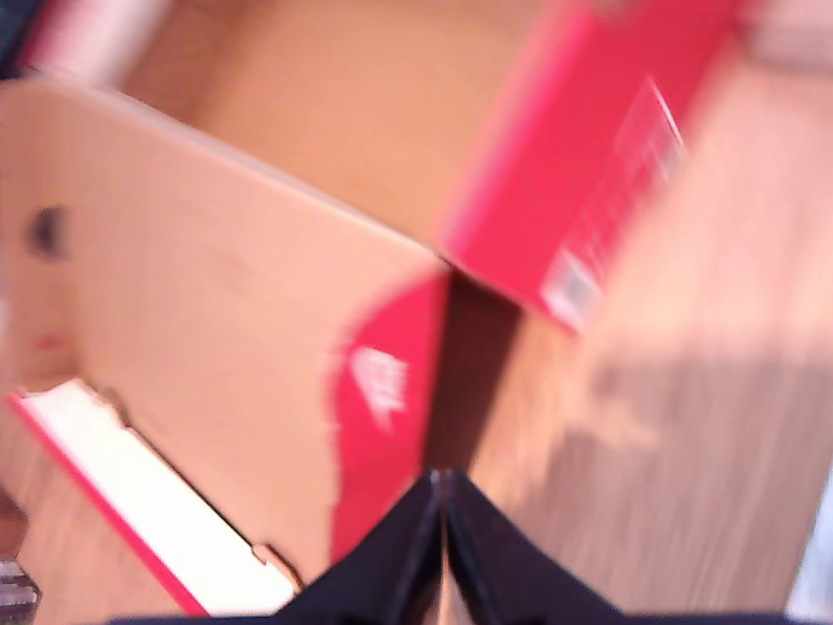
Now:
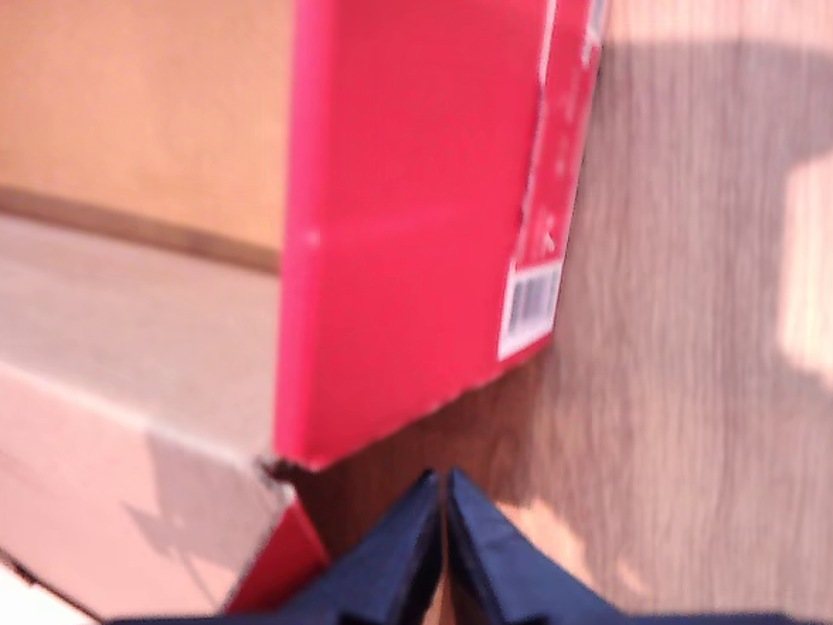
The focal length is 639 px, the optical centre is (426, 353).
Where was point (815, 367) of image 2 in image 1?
[732, 383]
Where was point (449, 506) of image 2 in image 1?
on the gripper
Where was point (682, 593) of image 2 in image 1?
[607, 519]
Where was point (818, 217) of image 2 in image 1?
[757, 294]
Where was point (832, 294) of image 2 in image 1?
[754, 341]
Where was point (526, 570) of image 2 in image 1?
on the gripper
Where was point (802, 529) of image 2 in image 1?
[697, 487]
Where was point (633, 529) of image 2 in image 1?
[589, 469]
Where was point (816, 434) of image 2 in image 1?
[722, 426]
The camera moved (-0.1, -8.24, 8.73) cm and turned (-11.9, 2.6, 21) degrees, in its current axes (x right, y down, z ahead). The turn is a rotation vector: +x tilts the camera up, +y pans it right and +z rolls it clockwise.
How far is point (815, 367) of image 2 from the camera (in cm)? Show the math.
In image 1: (732, 383)
Lens distortion: small
Corrected for the turn = (732, 383) rotated by (11.9, -2.6, -21) degrees = (672, 145)
Shift in y = 145 - 367 = -222 px
Pixels from centre = 145 - 353 = -208 px
Depth = (focal length * move down - pixels from centre * move ahead) / shift = (639 * (-8.24) - (-208) * 8.73) / (-222) = (-5265.36 - (-1815.84)) / (-222) = -3449.52 / (-222) = 15.5 cm
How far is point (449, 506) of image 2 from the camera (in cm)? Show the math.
In image 1: it moves with the camera, so can't triangulate
Estimated depth: about 11.4 cm
